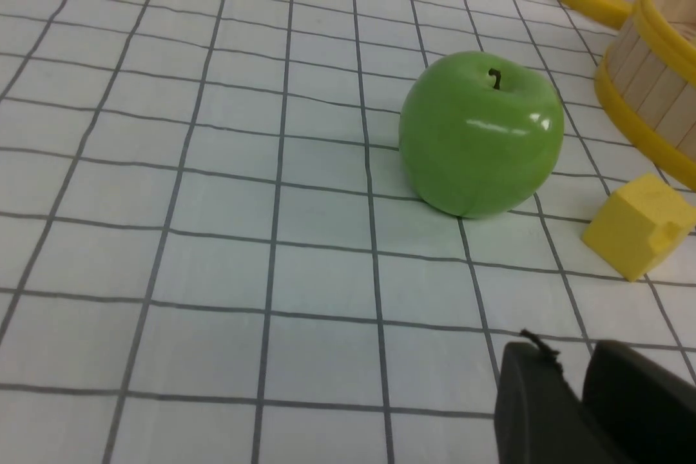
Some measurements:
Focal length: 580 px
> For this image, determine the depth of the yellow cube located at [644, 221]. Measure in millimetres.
280 mm
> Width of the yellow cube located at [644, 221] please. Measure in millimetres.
39 mm
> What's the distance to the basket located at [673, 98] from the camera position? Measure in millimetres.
358 mm
